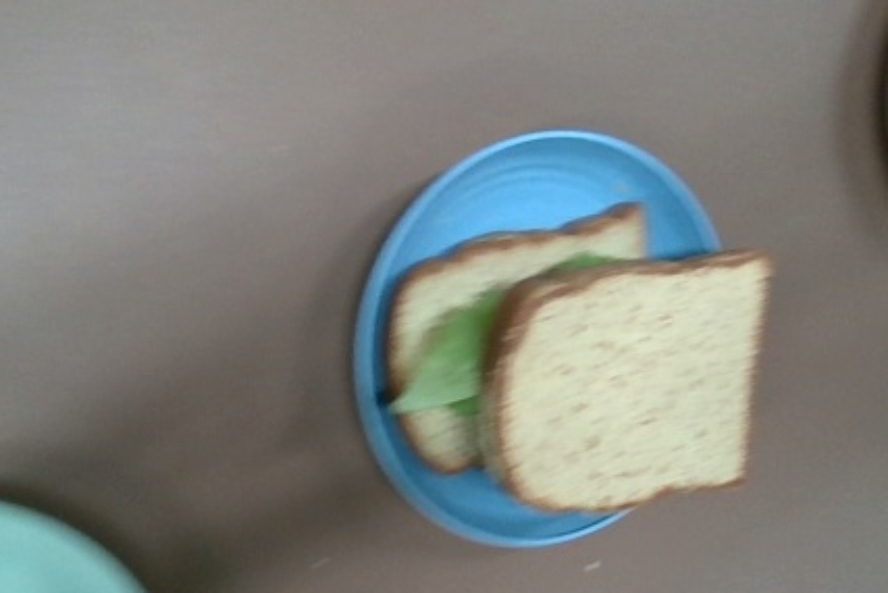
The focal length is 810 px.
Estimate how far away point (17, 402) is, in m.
0.330
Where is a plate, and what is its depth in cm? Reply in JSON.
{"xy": [543, 177], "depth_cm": 38.9}
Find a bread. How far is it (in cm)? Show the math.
Location: (618, 394)
Edges: (616, 267), (645, 501)
Span in pixels = sqrt((645 - 616)**2 + (501 - 267)**2) = 236 px
Physical span ~ 11.1 cm
Depth = focal length * physical span / span in pixels = 810 * 11.1 / 236 = 38.1 cm
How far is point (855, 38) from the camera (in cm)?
44.5
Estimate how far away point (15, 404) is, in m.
0.330
